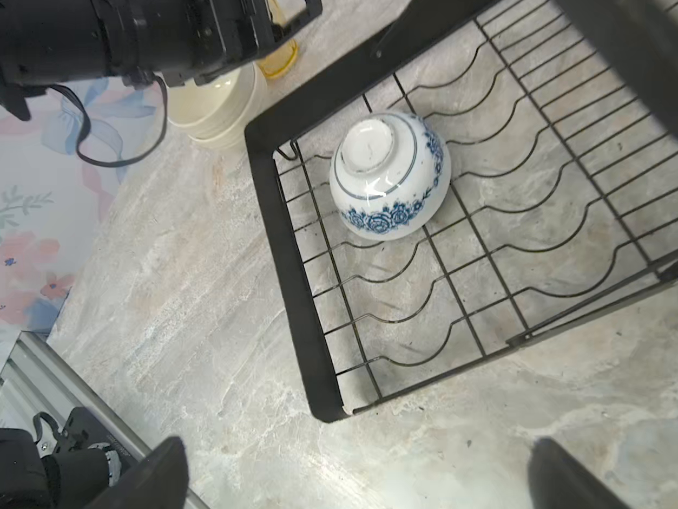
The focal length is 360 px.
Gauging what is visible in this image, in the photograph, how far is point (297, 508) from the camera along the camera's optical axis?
1.079 ft

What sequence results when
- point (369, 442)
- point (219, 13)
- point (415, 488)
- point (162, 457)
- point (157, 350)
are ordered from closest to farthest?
point (162, 457)
point (219, 13)
point (415, 488)
point (369, 442)
point (157, 350)

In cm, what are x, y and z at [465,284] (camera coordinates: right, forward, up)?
(10.9, 30.9, -2.4)

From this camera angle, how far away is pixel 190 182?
0.519m

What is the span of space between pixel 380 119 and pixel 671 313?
0.821 ft

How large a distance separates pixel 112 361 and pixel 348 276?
347mm

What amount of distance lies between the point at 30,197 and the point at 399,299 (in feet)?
1.905

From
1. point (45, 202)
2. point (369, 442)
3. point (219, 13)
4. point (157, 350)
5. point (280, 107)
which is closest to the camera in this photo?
point (219, 13)

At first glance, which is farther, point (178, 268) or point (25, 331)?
point (25, 331)

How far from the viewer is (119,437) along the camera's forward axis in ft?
1.462

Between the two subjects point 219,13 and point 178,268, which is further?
point 178,268

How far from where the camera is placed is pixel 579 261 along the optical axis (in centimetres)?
27.3

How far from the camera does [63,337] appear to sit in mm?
555

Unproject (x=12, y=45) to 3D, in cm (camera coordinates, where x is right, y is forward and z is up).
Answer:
(-16.0, 18.7, 9.7)

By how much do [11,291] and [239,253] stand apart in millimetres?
411

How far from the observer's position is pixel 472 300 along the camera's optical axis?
303mm

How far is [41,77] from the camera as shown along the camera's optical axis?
0.204 metres

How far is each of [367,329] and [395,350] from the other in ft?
0.108

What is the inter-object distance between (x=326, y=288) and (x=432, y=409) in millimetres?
146

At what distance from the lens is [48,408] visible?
1.720 feet

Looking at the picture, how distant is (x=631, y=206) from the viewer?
26.6 centimetres

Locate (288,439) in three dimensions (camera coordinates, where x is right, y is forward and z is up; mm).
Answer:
(-47, 350, -163)
